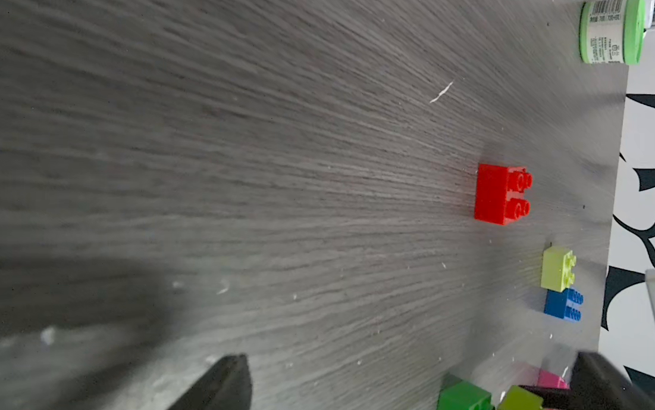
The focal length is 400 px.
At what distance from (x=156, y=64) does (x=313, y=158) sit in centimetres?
5.4

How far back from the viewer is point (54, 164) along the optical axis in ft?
0.295

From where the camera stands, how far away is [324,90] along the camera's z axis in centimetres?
13.4

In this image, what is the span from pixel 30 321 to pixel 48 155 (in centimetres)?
3.0

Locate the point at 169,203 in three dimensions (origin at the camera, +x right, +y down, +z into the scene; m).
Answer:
(-0.037, -0.001, 0.106)

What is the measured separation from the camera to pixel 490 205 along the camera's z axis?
0.729ft

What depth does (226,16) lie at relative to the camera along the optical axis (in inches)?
4.19

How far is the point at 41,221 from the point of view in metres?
0.090

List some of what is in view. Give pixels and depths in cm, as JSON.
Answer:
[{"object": "blue brick", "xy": [563, 303], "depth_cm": 35.9}, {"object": "red brick", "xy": [502, 195], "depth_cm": 21.6}]

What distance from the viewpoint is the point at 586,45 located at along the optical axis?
35.5 cm

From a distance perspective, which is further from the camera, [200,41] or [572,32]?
[572,32]

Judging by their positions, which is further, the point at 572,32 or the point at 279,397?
the point at 572,32

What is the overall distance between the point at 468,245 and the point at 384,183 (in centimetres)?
9.5

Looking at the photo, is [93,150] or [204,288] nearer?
[93,150]

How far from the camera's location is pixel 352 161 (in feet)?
0.488

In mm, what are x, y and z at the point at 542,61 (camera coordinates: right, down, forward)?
(174, -108, 287)

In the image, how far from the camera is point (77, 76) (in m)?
0.089

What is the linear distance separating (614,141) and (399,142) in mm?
628
